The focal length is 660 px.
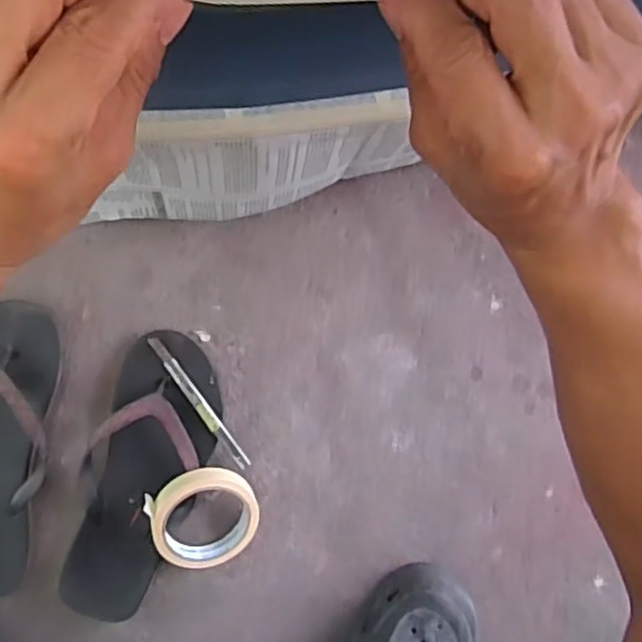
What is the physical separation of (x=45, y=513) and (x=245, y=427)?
201mm

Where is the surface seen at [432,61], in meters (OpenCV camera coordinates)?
(0.038, -0.089, 0.231)

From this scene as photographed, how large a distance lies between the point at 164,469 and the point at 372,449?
201 millimetres

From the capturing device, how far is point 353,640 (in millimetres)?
623

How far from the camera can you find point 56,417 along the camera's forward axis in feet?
1.98

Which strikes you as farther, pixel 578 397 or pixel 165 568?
pixel 165 568

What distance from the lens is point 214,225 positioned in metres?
0.62

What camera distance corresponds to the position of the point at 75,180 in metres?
0.24

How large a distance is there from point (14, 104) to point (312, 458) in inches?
19.45

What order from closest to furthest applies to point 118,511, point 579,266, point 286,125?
point 579,266
point 286,125
point 118,511

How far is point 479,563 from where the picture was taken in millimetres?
661

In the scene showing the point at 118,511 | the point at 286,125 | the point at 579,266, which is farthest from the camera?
the point at 118,511

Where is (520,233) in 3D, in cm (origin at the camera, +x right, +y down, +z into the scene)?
(8.8, -3.9, 29.7)

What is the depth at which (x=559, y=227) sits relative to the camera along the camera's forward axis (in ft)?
0.94

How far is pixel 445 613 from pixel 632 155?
0.48 m

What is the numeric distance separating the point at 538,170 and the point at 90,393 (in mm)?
490

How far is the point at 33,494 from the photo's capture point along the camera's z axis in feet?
1.93

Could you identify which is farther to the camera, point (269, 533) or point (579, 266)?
point (269, 533)

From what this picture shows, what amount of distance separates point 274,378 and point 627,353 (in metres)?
0.38

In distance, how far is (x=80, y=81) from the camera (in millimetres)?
205

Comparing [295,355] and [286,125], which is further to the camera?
[295,355]

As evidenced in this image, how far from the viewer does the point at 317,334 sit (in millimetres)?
638

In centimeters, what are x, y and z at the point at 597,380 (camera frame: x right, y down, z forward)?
(13.1, 2.9, 31.7)
